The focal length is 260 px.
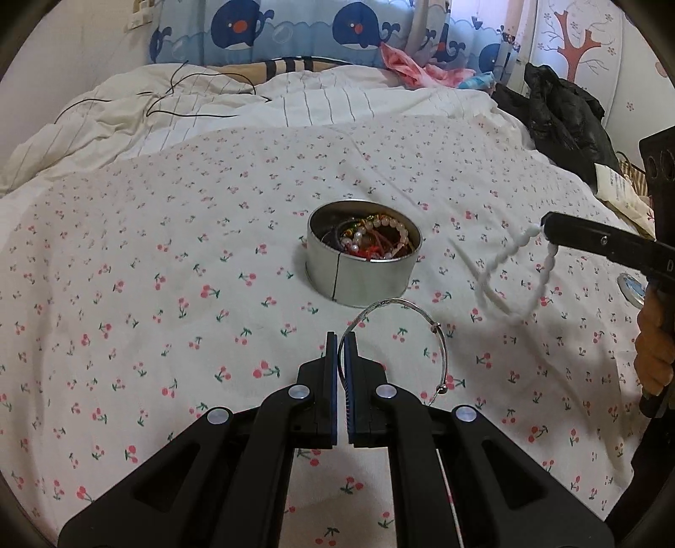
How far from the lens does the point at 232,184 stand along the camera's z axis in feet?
1.04

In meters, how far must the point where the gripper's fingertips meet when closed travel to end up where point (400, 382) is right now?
0.07

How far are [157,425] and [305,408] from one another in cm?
14.0

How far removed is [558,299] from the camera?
0.22 metres

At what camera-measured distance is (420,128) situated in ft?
1.60

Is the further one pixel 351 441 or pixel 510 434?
pixel 510 434

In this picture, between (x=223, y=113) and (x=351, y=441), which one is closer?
(x=351, y=441)

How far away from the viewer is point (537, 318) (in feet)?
0.66

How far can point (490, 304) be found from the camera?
0.715ft

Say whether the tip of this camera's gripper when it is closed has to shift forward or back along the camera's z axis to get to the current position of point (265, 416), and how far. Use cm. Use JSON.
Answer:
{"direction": "back", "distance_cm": 6.3}

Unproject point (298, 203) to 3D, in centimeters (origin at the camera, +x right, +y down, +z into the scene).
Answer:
(-4.5, -8.5, 30.0)

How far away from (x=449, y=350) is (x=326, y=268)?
4.71 inches

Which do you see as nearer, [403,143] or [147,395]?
[147,395]

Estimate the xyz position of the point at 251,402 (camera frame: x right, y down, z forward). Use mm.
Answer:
(-56, 85, 151)

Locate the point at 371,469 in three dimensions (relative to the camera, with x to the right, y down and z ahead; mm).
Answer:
(22, 118, 124)

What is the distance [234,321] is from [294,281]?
6.2cm

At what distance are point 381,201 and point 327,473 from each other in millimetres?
287

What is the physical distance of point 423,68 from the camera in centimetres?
82.4

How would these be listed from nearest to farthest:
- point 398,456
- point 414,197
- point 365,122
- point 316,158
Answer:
point 398,456, point 414,197, point 316,158, point 365,122

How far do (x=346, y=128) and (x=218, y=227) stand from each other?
35.2 cm

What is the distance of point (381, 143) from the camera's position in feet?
1.41

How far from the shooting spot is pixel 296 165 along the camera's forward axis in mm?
364

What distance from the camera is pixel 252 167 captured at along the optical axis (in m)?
0.35

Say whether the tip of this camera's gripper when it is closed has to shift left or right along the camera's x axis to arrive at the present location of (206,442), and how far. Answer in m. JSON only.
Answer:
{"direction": "left", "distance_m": 0.035}

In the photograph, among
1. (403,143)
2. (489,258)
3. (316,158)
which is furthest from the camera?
(403,143)

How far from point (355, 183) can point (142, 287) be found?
0.29 meters

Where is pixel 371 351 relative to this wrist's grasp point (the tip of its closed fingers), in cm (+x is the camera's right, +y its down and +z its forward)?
(2.6, 2.0, 5.1)
